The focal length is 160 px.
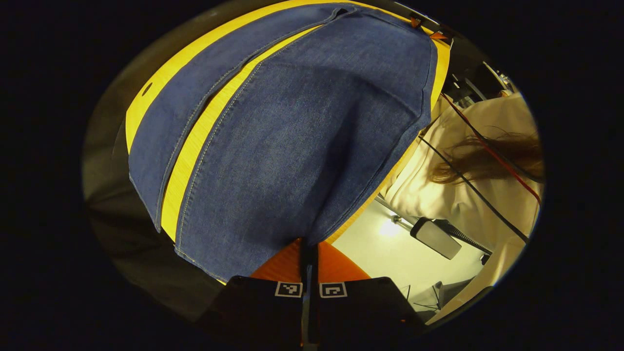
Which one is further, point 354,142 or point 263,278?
point 354,142

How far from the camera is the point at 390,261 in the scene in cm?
86.2

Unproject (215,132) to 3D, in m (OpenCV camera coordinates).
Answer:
(-0.099, -0.055, 0.133)

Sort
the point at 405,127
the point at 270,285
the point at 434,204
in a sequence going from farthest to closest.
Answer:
1. the point at 434,204
2. the point at 405,127
3. the point at 270,285

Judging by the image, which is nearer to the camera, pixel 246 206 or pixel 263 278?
pixel 263 278

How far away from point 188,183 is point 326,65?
0.213 meters

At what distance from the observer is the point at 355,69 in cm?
12.1

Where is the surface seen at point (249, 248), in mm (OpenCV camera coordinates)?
(-64, 81, 138)

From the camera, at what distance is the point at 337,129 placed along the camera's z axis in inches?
4.99

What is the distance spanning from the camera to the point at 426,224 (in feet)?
0.674

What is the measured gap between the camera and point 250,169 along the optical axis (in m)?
0.132

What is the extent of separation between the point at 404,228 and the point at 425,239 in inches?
31.50

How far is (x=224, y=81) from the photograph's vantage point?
13.0cm

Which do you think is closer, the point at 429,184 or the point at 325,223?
the point at 325,223

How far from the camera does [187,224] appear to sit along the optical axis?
0.458ft

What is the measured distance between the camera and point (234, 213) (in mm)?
135

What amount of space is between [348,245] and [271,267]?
92.5cm

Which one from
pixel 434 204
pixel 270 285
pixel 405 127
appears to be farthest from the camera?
pixel 434 204

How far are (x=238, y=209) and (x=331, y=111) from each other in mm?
133

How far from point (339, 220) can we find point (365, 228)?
0.864 meters

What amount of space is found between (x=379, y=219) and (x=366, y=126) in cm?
90.0

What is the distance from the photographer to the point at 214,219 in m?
0.137

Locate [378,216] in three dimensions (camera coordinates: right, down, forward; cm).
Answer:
(40.6, 25.6, 87.5)
